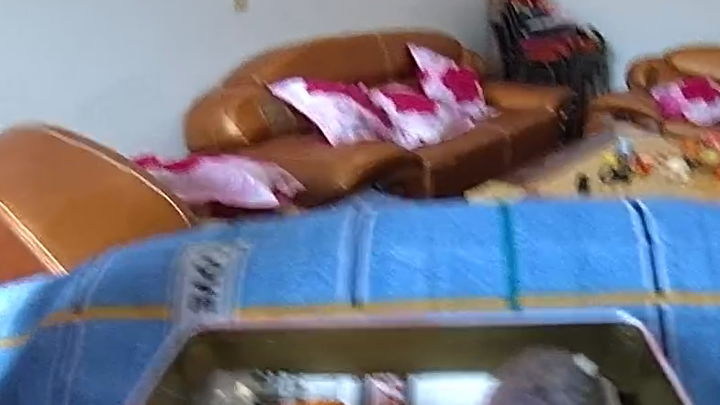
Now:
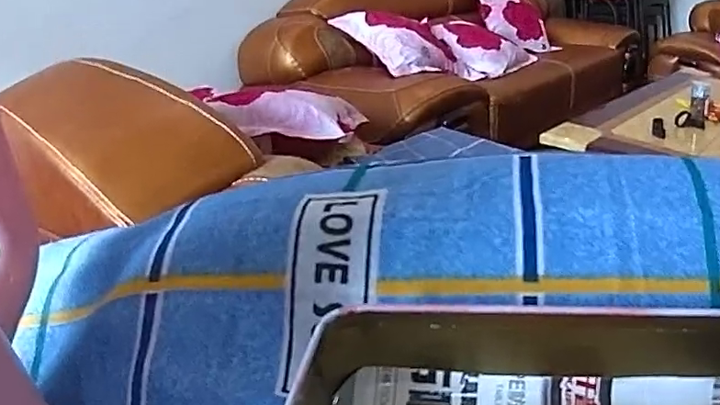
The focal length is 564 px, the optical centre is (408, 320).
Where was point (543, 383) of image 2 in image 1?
[353, 382]
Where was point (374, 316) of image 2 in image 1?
[222, 331]
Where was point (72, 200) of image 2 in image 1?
[22, 256]
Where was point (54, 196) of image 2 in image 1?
[7, 251]
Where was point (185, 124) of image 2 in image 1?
[128, 191]
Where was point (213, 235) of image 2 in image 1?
[121, 277]
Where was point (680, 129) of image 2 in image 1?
[606, 183]
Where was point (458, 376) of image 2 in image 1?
[288, 378]
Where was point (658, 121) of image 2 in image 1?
[583, 178]
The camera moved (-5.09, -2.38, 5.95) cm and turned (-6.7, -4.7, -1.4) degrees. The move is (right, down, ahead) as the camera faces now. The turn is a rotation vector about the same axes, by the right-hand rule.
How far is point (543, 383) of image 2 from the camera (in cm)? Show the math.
Match in image 1: (353, 382)
Lens distortion: small
With the camera's turn undone = (353, 382) rotated by (6.7, 4.7, 1.4) degrees = (399, 315)
Parallax in x = 399 - 543 = -144 px
Pixels from centre = 399 - 408 = -9 px
Depth = (focal length * move right - pixels from centre * move ahead) / parallax = (564 * (-5.09) - (-9) * 5.95) / (-144) = (-2870.76 - (-53.55)) / (-144) = -2817.21 / (-144) = 19.6 cm
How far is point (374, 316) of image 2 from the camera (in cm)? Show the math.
Match in image 1: (222, 331)
Lens distortion: too large to triangulate
Depth ≈ 18.5 cm
